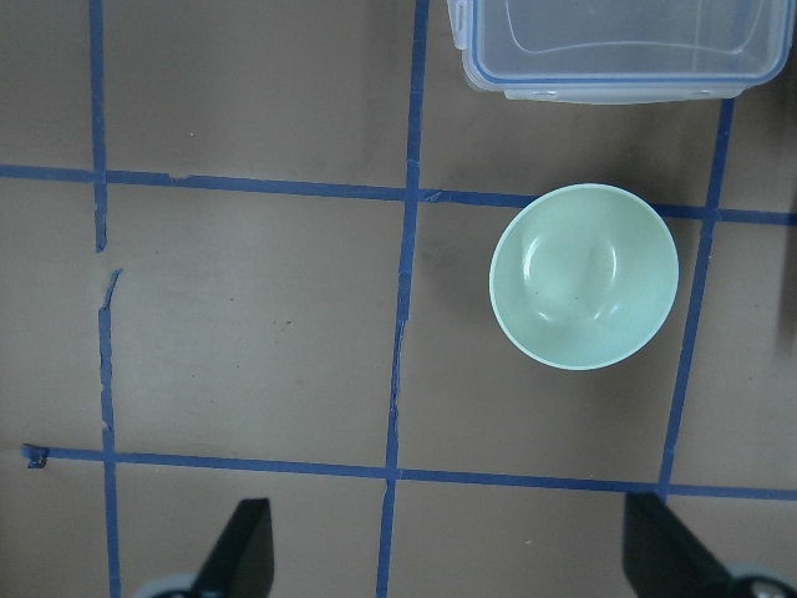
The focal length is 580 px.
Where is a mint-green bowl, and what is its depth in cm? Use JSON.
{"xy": [585, 262], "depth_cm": 46.3}
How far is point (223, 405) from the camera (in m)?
0.494
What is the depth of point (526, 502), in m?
0.511
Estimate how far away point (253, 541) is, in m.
0.128
